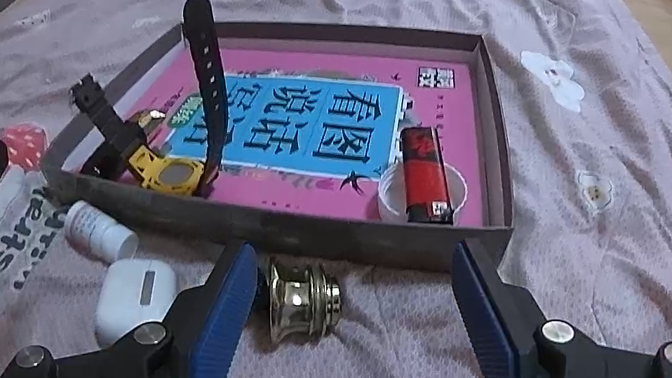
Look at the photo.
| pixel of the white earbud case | column 133, row 299 |
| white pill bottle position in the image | column 98, row 228 |
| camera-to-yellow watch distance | 25 centimetres. |
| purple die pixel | No purple die visible. |
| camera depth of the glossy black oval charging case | No glossy black oval charging case visible. |
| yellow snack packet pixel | No yellow snack packet in this image. |
